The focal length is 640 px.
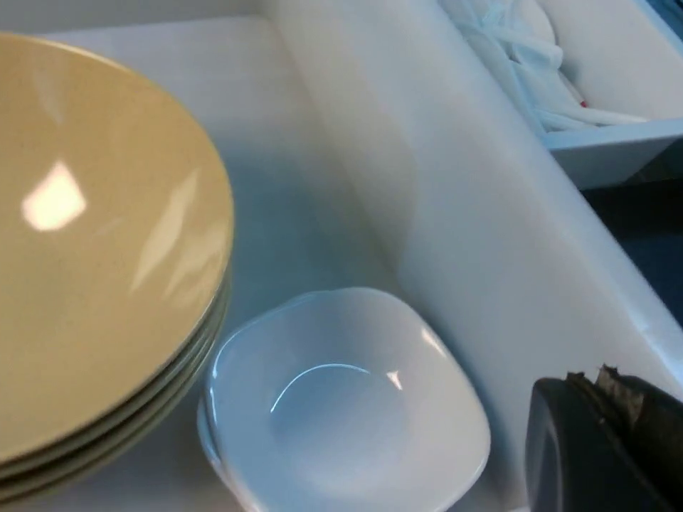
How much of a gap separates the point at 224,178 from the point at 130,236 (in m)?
0.071

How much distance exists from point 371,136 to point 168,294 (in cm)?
20.2

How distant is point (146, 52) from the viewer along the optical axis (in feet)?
1.735

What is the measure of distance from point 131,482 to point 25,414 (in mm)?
74

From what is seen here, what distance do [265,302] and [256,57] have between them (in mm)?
247

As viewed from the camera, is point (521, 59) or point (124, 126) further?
point (521, 59)

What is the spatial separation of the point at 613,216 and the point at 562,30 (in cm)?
18.6

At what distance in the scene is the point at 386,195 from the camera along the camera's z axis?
0.431 m

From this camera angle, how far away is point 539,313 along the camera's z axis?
0.299m

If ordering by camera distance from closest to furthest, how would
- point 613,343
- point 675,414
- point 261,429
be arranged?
point 675,414 < point 613,343 < point 261,429

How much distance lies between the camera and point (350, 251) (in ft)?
1.448

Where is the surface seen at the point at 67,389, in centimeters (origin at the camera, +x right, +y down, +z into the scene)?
(-12.3, 6.0, 29.0)

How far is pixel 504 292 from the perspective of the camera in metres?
0.322

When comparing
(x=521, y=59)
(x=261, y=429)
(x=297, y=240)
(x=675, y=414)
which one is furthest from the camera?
(x=521, y=59)

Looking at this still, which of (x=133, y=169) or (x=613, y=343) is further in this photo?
(x=133, y=169)

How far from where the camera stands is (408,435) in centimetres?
32.1

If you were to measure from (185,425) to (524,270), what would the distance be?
0.651 feet

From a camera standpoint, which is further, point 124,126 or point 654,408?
point 124,126

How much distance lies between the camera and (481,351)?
35.2 centimetres

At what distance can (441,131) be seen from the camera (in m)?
0.351

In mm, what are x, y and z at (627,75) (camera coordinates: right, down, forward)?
(218, -138, 494)

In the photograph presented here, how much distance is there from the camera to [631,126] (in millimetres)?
400

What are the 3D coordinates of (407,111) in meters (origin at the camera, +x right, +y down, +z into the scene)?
(0.039, -0.086, 0.383)
